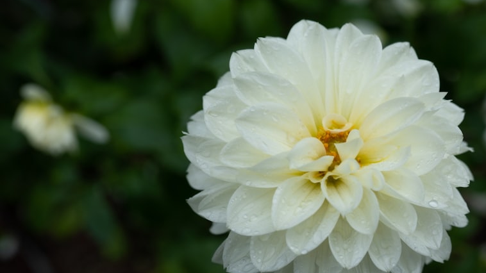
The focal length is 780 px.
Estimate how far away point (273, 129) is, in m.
0.275
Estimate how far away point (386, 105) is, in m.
0.271
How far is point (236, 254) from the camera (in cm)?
28.0
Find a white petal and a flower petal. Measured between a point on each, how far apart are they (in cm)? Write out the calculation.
White petal: pixel (294, 70), depth ≈ 28.0 cm
Flower petal: pixel (271, 128), depth ≈ 27.4 cm
Offset in the image plane ≈ 2.3 cm
Depth offset = 28.0 − 27.4 = 0.6 cm
Distance = √(offset in the image plane² + depth offset²) = √(2.3² + 0.6²) = 2.4 cm
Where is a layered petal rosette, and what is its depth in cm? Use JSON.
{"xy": [329, 166], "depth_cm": 28.7}
